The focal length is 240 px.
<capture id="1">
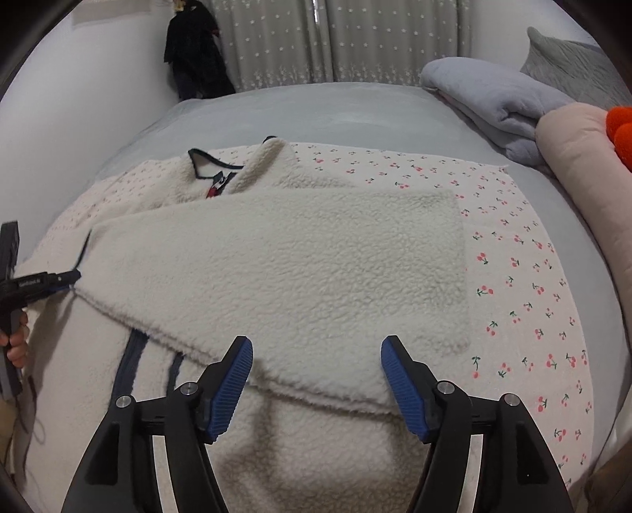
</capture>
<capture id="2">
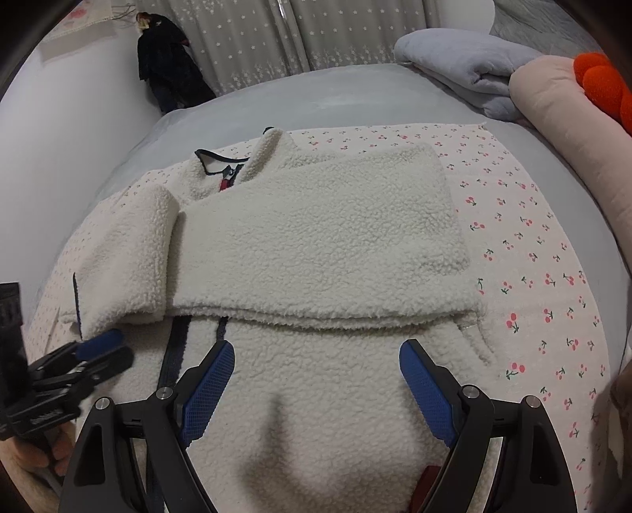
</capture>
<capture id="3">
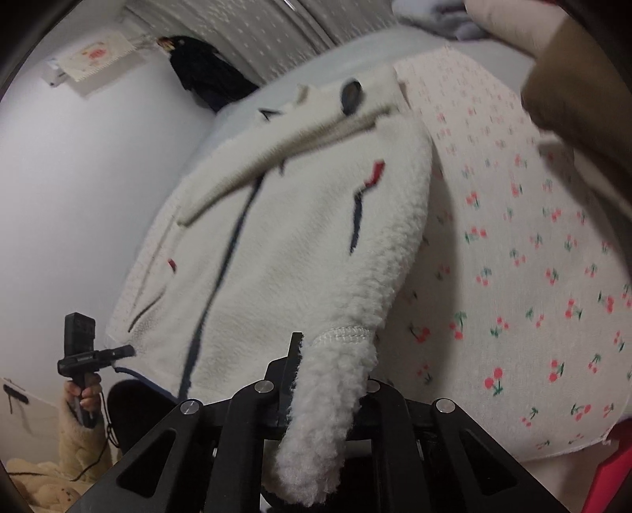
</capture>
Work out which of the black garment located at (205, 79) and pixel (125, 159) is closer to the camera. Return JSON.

{"estimate": "pixel (125, 159)"}

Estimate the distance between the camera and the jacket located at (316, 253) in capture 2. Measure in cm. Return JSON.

{"estimate_cm": 19.5}

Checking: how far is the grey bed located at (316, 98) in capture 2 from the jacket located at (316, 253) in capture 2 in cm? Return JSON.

{"estimate_cm": 61.4}

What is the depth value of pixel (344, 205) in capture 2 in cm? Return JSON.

{"estimate_cm": 21.8}

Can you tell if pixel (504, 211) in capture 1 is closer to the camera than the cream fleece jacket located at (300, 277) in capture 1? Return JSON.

{"estimate": false}

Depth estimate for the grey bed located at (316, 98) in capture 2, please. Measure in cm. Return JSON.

{"estimate_cm": 56.7}

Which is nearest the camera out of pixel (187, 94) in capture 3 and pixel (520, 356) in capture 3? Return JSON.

{"estimate": "pixel (520, 356) in capture 3"}

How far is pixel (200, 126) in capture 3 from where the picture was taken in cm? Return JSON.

{"estimate_cm": 174.8}

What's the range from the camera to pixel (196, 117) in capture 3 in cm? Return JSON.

{"estimate_cm": 171.4}

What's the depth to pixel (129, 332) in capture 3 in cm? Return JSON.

{"estimate_cm": 40.6}

